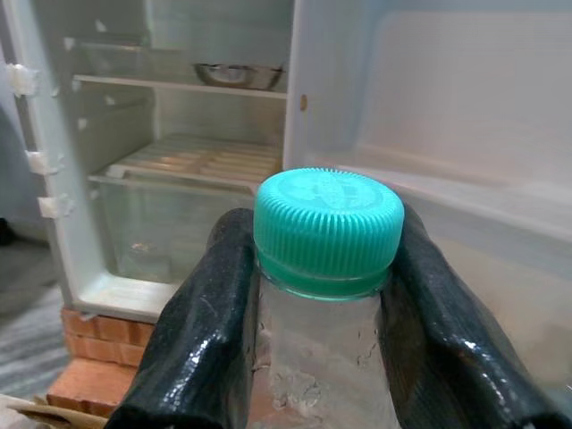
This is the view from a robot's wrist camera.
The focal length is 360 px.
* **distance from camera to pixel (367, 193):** 7.5 cm.
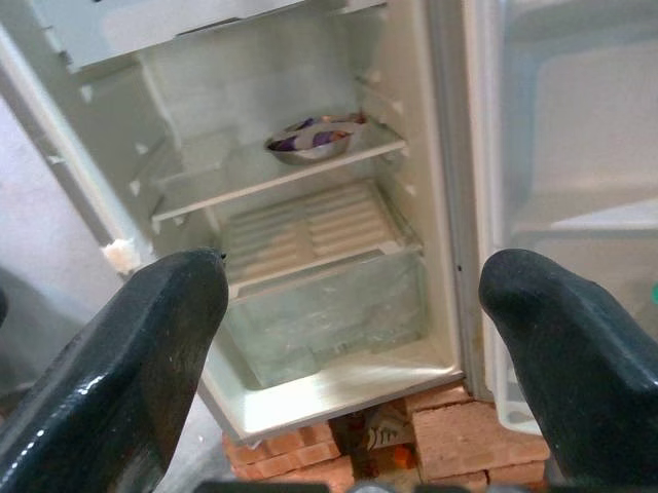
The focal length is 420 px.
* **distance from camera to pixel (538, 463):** 69.9 cm.
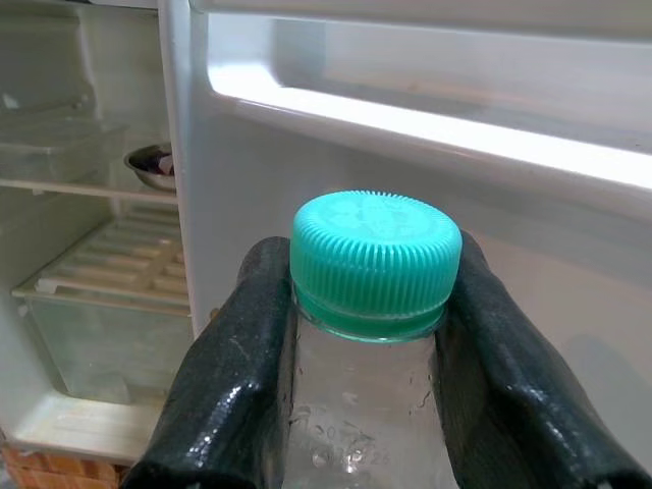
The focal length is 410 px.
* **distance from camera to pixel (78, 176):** 53.3 cm.
